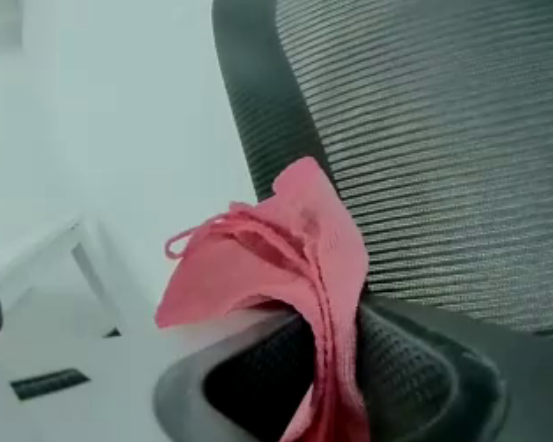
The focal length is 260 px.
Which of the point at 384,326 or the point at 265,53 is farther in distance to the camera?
the point at 265,53

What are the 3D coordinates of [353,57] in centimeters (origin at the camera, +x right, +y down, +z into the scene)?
(4.0, -9.2, 12.6)

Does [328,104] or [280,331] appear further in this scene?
[328,104]

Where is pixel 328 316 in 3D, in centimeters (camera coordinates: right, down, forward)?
(1.8, 3.6, 9.8)

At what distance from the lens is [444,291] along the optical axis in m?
0.12

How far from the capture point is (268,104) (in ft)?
0.52

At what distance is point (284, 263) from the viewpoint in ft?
0.36

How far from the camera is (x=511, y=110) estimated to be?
0.08 metres

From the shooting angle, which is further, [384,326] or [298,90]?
[298,90]

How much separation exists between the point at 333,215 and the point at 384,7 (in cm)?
11.7

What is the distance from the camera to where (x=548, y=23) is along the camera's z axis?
0.190 ft

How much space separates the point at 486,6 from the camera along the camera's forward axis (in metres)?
0.07

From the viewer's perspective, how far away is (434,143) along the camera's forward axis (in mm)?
111

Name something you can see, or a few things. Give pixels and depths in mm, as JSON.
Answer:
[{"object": "red cloth", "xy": [261, 254], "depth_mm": 119}]

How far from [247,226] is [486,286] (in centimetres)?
12.0

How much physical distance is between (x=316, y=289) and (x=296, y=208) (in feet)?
0.10

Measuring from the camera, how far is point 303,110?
0.15 metres
